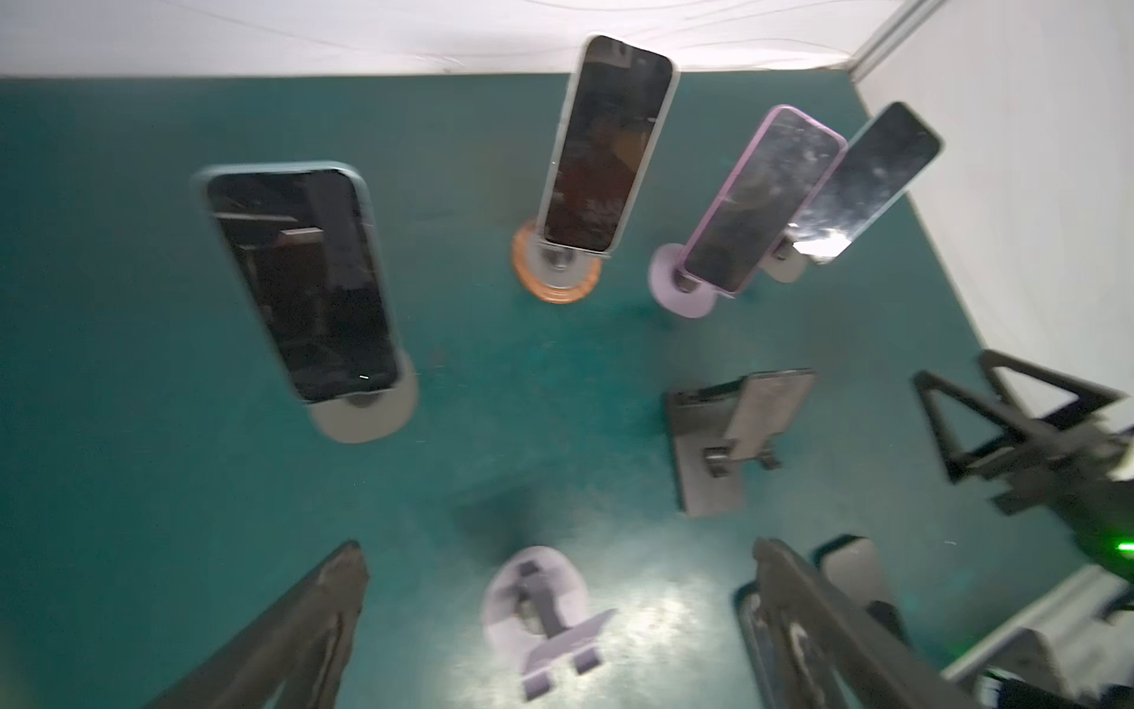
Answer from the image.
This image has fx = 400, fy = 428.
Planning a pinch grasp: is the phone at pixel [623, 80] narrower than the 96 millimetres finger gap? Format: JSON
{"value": true}
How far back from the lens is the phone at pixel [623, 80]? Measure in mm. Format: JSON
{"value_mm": 274}
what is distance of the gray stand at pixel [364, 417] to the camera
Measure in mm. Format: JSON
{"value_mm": 335}
